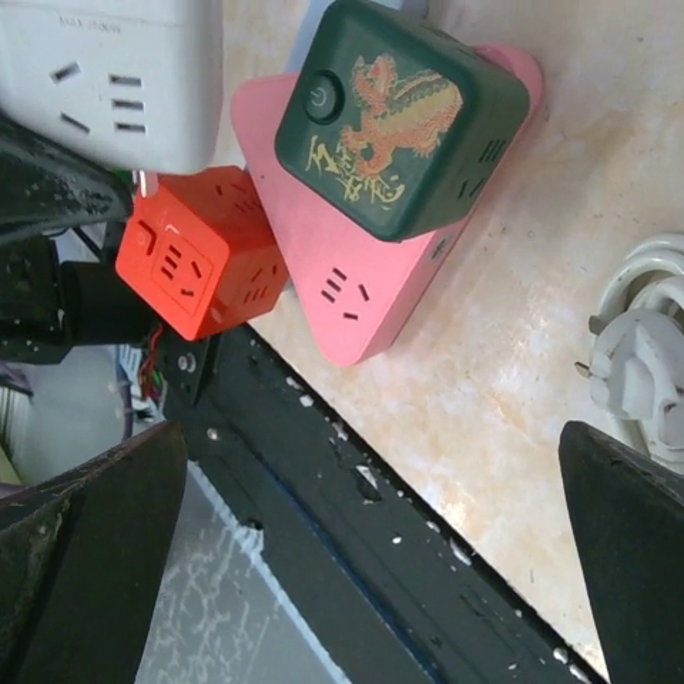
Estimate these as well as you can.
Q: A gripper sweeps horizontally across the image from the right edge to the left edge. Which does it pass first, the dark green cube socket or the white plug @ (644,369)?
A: The white plug.
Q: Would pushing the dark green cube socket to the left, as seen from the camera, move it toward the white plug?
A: No.
